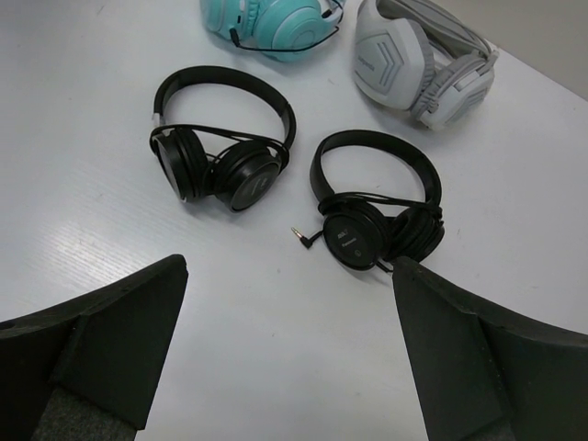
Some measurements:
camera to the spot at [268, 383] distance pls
Around 327 millimeters
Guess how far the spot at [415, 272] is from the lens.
Around 123 millimeters
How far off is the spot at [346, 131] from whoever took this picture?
Around 414 millimeters
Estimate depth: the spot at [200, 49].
Around 422 millimeters
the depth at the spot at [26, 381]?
Around 64 millimeters
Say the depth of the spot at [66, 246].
Around 317 millimeters
